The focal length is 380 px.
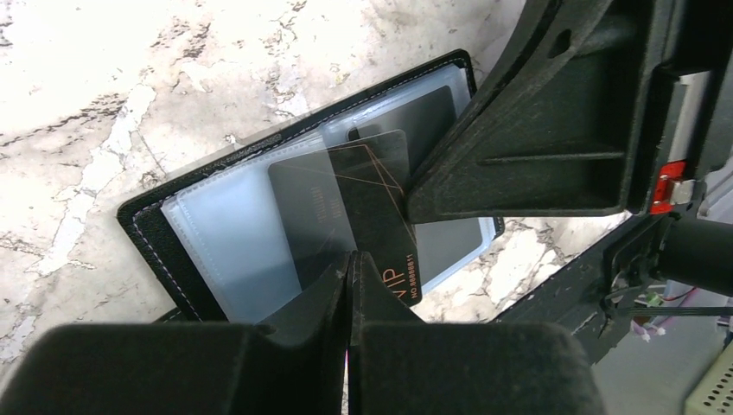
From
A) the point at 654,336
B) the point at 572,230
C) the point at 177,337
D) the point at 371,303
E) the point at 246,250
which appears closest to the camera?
the point at 177,337

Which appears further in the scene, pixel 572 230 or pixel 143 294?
pixel 572 230

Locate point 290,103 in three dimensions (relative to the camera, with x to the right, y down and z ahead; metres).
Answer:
(-0.030, -0.041, 0.140)

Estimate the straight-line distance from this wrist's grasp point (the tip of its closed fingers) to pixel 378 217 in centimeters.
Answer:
2.0

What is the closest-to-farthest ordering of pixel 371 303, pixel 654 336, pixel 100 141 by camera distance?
pixel 371 303 < pixel 100 141 < pixel 654 336

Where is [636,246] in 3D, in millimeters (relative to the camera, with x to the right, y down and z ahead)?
(236, 31, 329)

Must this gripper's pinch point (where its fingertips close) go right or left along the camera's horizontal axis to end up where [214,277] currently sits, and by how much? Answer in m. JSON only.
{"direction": "left", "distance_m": 0.047}

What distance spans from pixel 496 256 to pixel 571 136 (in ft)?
0.360

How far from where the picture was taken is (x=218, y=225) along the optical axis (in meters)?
0.126

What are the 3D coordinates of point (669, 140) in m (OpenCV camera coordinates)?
(0.096, -0.023, 0.119)

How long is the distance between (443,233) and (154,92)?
132mm

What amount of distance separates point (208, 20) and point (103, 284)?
0.091 metres

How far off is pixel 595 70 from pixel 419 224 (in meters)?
0.083

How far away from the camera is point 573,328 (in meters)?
0.311

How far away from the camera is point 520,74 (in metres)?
0.127

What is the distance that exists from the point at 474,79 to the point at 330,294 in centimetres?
13.5

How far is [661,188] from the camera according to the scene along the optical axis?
0.421ft

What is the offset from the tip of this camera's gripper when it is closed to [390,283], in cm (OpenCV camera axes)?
(1.6, 1.3, 1.7)

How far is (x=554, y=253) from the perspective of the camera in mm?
270

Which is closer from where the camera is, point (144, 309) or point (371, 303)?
point (371, 303)

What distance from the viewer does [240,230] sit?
0.130 m

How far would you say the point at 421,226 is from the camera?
0.174 meters

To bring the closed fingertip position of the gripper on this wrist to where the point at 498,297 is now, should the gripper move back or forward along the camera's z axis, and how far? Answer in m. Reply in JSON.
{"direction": "forward", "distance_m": 0.094}

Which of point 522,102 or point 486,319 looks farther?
point 486,319

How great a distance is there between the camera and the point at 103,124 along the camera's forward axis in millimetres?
110

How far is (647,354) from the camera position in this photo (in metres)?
0.436

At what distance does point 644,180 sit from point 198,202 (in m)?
0.150
